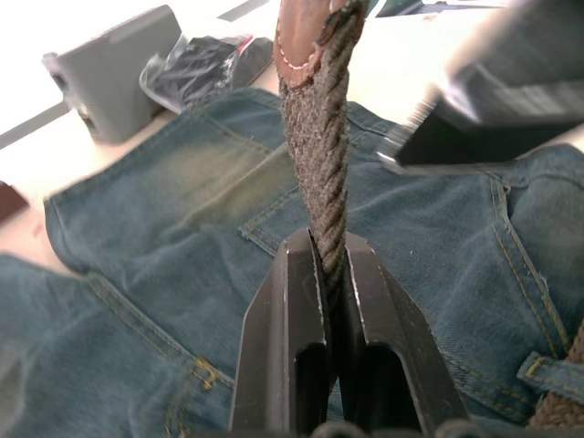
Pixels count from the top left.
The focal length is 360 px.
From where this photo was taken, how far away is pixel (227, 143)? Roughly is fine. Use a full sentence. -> Pixel (227, 143) lies at roughly 0.37 metres from the camera.
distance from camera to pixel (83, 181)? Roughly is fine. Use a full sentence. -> Pixel (83, 181) sits 0.37 metres from the camera.
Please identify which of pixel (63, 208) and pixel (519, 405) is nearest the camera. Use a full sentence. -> Of pixel (63, 208) and pixel (519, 405), the lower depth value goes to pixel (519, 405).
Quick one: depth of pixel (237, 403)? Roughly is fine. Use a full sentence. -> Seen from the camera, pixel (237, 403) lies at a depth of 0.05 metres.
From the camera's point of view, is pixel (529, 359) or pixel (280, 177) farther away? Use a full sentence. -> Comparing pixel (529, 359) and pixel (280, 177), the more distant object is pixel (280, 177).
